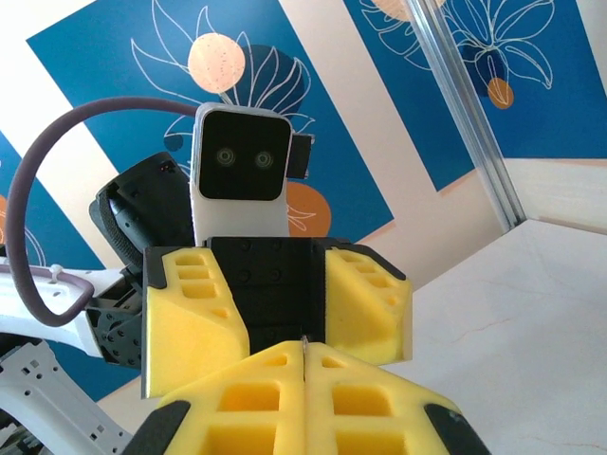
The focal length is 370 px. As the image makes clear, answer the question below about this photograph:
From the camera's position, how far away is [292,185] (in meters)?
0.734

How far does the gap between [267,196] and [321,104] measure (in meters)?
0.578

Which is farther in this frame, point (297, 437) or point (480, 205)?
point (480, 205)

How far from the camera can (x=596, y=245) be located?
1.932ft

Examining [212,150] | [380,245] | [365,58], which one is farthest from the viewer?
[380,245]

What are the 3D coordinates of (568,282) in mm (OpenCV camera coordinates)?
(398, 83, 549)

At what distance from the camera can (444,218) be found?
2.623ft

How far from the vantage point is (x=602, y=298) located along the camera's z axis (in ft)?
1.622

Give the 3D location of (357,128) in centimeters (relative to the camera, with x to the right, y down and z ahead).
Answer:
(11.0, -19.6, 73.5)

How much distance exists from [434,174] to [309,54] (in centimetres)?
35.0

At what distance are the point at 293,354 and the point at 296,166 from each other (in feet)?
0.395

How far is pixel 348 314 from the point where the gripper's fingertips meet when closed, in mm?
61

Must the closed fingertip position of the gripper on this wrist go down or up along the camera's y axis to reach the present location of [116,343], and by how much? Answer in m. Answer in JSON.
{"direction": "down", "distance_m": 0.053}

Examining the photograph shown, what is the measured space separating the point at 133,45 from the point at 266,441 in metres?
0.743

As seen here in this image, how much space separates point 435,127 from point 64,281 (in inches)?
27.54

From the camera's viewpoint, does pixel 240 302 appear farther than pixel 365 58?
No

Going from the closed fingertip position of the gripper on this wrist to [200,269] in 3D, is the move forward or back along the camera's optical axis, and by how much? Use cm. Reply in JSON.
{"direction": "forward", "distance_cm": 4.1}

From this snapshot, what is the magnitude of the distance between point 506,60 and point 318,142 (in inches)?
13.69

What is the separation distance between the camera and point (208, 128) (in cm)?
16.5

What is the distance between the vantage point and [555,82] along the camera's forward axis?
0.552 m

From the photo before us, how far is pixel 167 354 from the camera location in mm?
107

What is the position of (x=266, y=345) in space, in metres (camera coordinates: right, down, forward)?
(-0.017, 0.057, 0.179)

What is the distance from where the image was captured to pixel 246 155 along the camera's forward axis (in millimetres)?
175

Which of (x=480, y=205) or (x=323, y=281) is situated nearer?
(x=323, y=281)

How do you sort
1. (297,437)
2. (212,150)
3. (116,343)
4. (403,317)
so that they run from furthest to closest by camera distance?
(116,343), (212,150), (403,317), (297,437)

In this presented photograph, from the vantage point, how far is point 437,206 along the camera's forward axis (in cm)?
79.2

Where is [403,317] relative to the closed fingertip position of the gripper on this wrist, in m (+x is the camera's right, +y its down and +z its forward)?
(0.033, -0.003, 0.033)
